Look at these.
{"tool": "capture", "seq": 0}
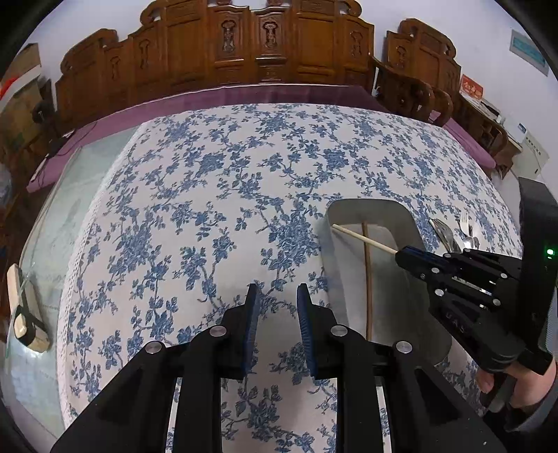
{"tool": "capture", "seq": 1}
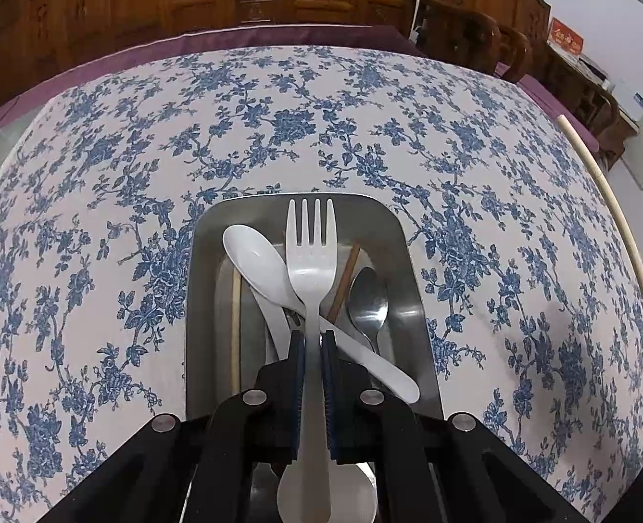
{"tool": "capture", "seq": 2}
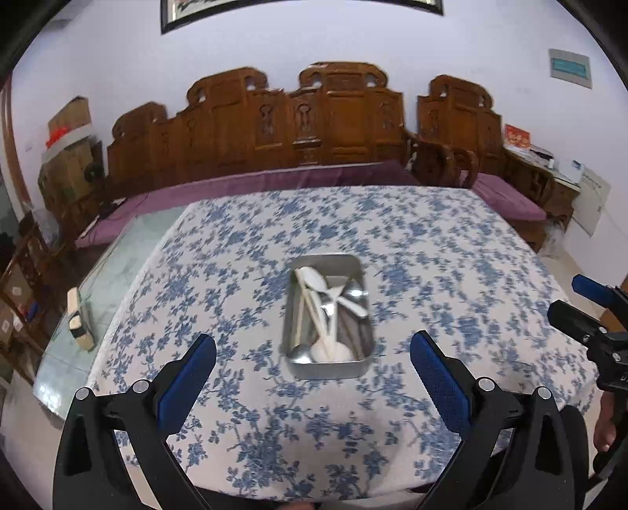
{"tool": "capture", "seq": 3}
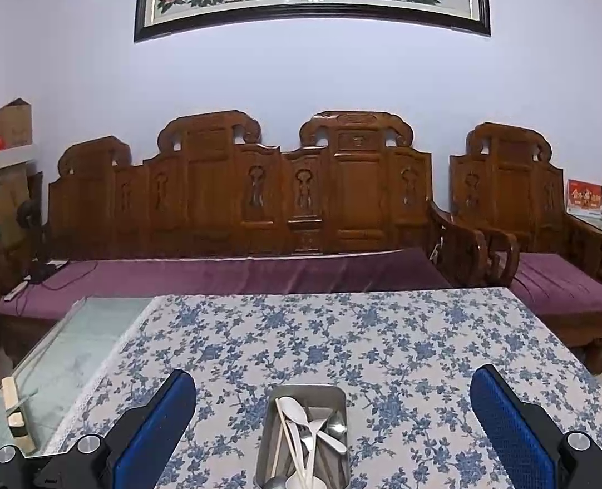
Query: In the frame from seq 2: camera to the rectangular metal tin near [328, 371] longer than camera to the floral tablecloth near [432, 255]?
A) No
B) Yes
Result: A) No
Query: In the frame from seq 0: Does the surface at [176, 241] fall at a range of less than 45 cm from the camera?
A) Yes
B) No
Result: A) Yes
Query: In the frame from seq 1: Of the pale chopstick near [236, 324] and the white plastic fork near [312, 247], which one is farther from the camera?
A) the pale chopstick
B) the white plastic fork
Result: A) the pale chopstick
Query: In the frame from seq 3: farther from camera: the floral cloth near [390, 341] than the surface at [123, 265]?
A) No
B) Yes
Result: A) No
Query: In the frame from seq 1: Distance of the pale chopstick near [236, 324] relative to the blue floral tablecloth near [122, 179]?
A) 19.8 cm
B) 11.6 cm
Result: A) 19.8 cm
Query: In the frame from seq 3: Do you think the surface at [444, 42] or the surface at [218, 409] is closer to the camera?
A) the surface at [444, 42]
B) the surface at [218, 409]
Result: B) the surface at [218, 409]
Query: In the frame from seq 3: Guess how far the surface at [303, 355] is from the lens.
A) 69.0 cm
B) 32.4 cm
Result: A) 69.0 cm
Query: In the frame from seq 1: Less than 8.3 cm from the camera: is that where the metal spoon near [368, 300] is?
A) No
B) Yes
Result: A) No
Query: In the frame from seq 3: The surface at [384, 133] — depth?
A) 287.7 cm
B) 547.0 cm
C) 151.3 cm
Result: C) 151.3 cm
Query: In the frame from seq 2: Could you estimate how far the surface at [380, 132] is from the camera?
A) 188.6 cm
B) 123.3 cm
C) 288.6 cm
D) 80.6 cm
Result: B) 123.3 cm
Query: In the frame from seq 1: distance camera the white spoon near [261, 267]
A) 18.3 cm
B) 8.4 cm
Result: A) 18.3 cm
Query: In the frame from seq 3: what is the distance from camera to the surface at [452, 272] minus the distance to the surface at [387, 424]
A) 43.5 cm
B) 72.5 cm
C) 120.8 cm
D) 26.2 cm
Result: B) 72.5 cm
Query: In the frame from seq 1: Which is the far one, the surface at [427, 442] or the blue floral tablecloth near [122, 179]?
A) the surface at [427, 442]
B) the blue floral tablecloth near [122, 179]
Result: B) the blue floral tablecloth near [122, 179]
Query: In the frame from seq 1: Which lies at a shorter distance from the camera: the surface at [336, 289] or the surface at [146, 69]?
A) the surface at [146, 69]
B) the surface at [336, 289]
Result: B) the surface at [336, 289]
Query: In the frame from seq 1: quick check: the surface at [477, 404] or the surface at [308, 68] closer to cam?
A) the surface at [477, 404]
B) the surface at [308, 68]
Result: A) the surface at [477, 404]
